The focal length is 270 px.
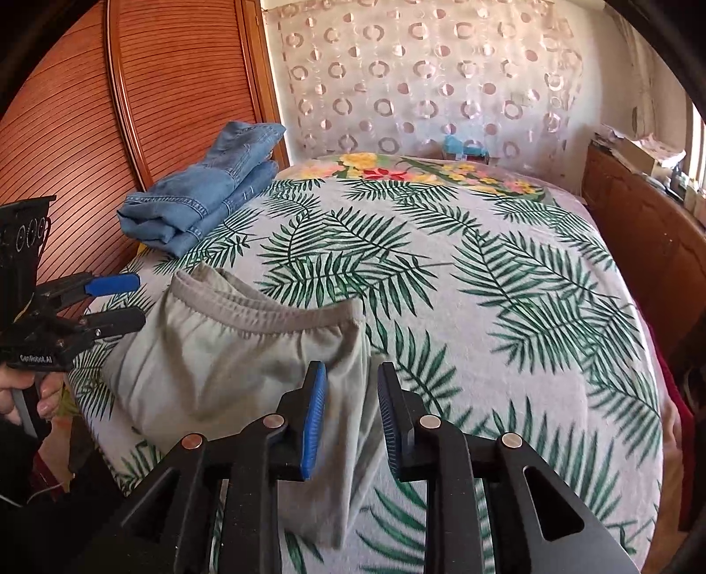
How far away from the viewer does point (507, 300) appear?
0.204m

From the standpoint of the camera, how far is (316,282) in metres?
0.239

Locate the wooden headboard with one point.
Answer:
(132, 110)

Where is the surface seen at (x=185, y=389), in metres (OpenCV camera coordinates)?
(-0.104, 0.054, 0.150)

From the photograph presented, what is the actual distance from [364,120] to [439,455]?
213.8 cm

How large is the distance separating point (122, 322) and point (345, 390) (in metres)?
0.148

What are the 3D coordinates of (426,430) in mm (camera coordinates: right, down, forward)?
(23, 37, 75)

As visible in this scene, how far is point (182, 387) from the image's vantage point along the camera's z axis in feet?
0.495

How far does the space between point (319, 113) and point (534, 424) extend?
2258 mm

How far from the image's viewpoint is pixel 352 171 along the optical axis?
1103mm

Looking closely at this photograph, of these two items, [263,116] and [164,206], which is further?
[263,116]

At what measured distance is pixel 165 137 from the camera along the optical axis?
0.642 metres

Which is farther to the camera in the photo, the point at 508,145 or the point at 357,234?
the point at 508,145

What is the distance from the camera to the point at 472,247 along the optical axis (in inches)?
10.15

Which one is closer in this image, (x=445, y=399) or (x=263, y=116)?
(x=445, y=399)

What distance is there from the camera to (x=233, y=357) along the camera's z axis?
0.548 ft

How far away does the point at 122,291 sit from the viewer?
0.190 metres

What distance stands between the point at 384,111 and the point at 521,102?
0.970 m
